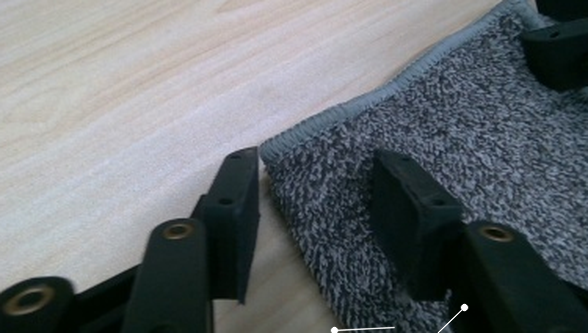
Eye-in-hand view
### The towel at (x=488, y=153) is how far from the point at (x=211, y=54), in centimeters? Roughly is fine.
About 10 cm

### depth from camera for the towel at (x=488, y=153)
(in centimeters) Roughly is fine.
About 11 cm

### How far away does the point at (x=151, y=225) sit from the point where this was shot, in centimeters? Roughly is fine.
About 11 cm

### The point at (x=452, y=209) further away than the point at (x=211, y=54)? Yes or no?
No

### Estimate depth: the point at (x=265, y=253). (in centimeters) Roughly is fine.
About 11 cm

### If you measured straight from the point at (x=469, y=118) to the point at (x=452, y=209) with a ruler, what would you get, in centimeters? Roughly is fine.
About 5 cm

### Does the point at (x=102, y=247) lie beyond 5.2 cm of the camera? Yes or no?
Yes

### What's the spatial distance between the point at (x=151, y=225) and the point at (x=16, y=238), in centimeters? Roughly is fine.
About 4 cm

